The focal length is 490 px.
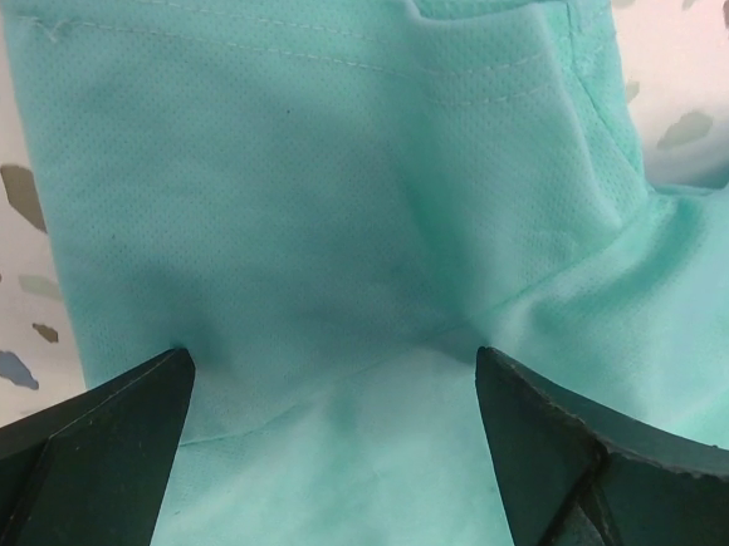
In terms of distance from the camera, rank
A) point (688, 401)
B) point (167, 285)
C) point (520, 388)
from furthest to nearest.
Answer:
point (688, 401), point (167, 285), point (520, 388)

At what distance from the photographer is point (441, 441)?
170 millimetres

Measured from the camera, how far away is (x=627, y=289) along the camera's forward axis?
14.6cm

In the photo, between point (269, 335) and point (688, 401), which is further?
point (688, 401)

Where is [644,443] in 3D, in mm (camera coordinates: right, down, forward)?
(44, 27, 77)

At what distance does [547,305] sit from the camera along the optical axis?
14.6 cm

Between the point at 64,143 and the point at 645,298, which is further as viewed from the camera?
the point at 645,298

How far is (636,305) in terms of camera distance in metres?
0.147

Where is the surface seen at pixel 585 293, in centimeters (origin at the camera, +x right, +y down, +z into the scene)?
(6.6, 0.6, 14.6)

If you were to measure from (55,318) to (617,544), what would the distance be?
14.4cm

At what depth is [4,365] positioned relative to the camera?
14.2 centimetres

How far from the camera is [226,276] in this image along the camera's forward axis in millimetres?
134

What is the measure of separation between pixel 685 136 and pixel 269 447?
0.156m

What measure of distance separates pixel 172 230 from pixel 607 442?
4.26 inches

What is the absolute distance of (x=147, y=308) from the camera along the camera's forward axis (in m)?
0.136

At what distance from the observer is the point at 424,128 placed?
0.124 metres

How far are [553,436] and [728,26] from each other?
0.115 m

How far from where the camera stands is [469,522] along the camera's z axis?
0.189 m

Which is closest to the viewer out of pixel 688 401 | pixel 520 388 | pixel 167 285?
pixel 520 388

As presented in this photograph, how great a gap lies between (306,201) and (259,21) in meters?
0.044

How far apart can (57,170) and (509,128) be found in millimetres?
112

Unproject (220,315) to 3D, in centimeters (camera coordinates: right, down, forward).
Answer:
(-4.1, 1.2, 13.9)
